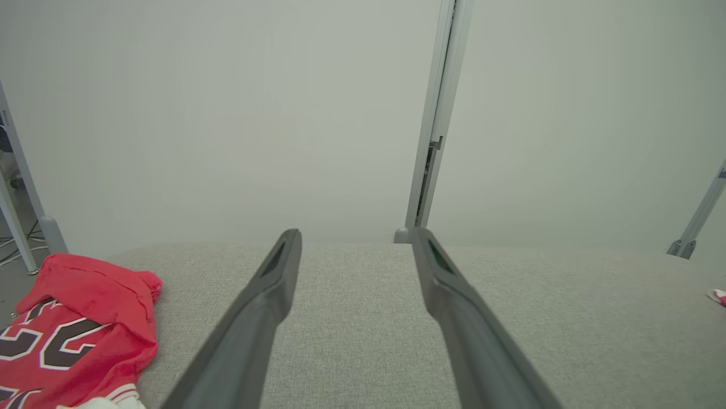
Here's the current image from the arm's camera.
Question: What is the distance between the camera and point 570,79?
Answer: Point 570,79 has a depth from the camera of 0.685m.

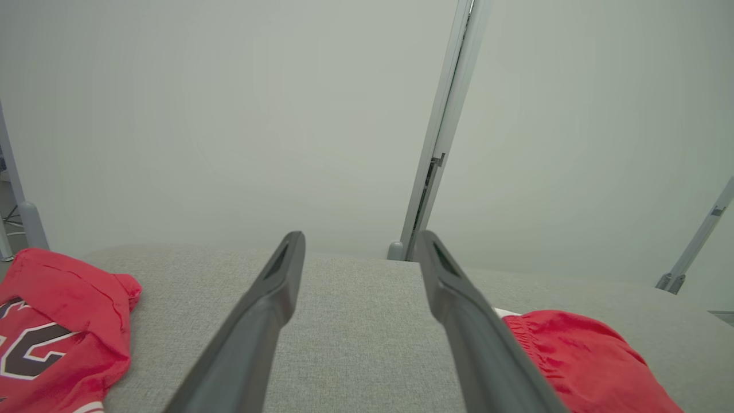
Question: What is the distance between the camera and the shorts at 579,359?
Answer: The shorts at 579,359 has a depth from the camera of 0.238m.

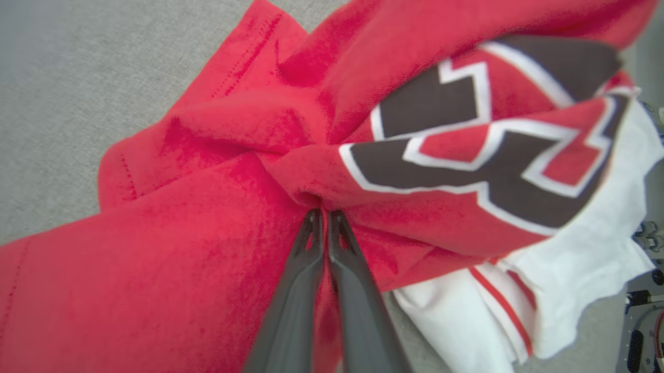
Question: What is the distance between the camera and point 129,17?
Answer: Point 129,17 has a depth from the camera of 0.156m.

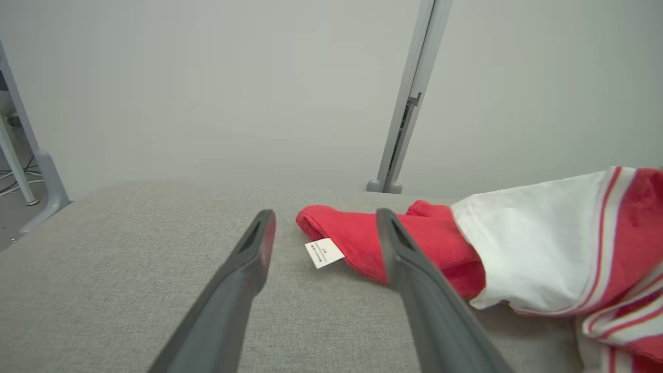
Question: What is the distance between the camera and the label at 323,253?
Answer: The label at 323,253 has a depth from the camera of 0.242m.

